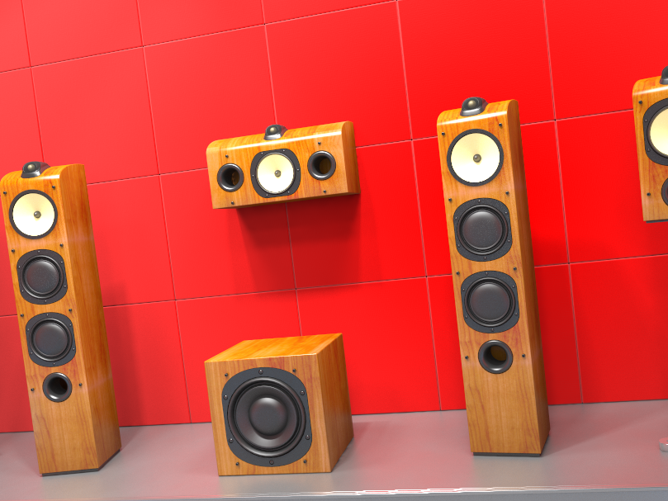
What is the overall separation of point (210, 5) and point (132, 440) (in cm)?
168

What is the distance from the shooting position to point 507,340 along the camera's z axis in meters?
2.10

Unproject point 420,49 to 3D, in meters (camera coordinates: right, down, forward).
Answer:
(0.31, -0.72, 2.63)

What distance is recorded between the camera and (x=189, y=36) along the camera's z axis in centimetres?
282

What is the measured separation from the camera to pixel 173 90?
2848 mm

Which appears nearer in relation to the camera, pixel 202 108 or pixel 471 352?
pixel 471 352

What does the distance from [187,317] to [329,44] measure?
3.87ft

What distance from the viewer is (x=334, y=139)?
2.48 m

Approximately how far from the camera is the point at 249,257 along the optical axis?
9.26 ft

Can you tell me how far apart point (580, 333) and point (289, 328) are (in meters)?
1.06

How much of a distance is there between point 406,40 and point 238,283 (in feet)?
3.62

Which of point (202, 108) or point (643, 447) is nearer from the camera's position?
point (643, 447)

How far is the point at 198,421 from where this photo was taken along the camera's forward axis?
9.56 feet

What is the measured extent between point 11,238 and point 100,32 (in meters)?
0.96

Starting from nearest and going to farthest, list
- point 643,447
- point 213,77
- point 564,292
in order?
1. point 643,447
2. point 564,292
3. point 213,77

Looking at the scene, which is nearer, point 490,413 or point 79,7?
point 490,413

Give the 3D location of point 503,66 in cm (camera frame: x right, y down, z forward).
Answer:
(59, -64, 257)

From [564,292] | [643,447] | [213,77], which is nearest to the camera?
[643,447]

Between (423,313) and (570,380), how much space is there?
566 mm

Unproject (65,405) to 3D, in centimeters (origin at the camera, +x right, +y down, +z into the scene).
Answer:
(-89, 52, 242)

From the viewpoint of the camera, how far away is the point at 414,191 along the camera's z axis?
2.66 metres

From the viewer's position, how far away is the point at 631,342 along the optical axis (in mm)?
2528

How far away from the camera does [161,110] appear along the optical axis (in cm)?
286
